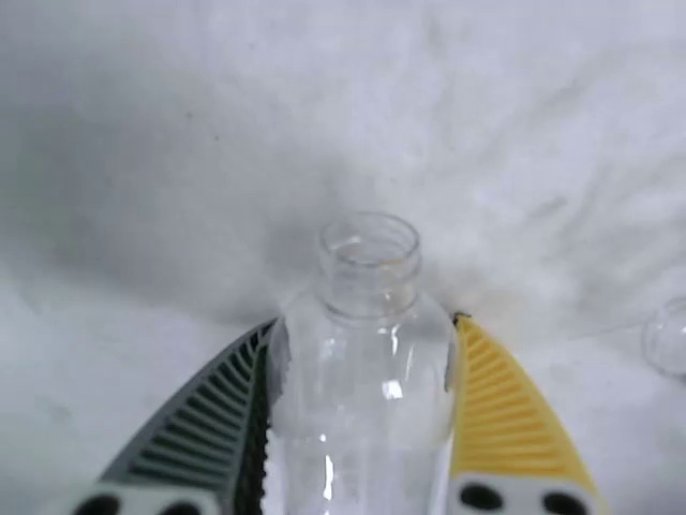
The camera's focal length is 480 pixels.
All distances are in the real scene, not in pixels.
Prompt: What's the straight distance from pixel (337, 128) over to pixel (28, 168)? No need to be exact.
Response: 64mm

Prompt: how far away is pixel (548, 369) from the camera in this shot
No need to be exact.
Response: 133mm

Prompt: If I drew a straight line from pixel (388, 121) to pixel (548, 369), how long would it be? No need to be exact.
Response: 84mm

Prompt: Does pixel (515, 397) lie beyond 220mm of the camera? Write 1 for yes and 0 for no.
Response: 0

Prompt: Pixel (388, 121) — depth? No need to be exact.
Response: 95mm

